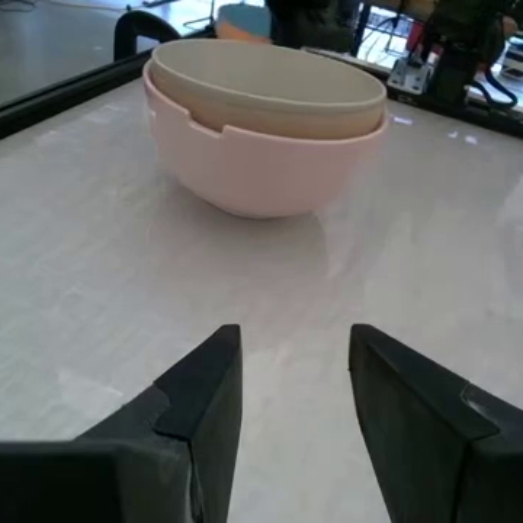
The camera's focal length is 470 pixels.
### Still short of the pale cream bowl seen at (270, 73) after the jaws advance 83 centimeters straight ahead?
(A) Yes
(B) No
B

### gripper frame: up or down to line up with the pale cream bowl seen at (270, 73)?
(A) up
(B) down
A

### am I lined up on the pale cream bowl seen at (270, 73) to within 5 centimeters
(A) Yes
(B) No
B

